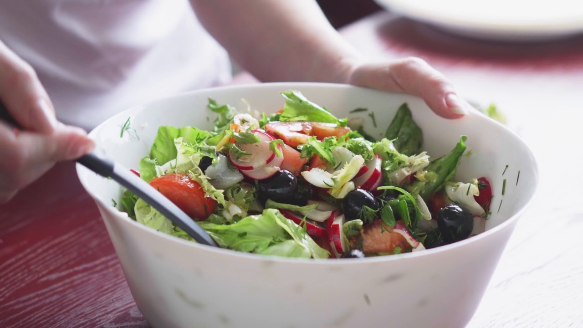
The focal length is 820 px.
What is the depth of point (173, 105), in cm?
58.4
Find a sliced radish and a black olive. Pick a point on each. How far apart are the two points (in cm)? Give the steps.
Sliced radish: pixel (255, 153), depth ≈ 50.3 cm
Black olive: pixel (277, 187), depth ≈ 48.5 cm
Gap in the image plane ≈ 2.5 cm
Depth gap = 50.3 - 48.5 = 1.8 cm
Straight-line distance = sqrt(gap in the image plane^2 + depth gap^2) = sqrt(2.5^2 + 1.8^2) = 3.1 cm
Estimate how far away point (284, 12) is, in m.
0.711
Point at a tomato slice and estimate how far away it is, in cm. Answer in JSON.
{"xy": [304, 131], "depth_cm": 55.1}
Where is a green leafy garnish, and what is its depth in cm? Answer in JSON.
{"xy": [266, 236], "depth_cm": 45.1}
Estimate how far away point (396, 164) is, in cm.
52.9
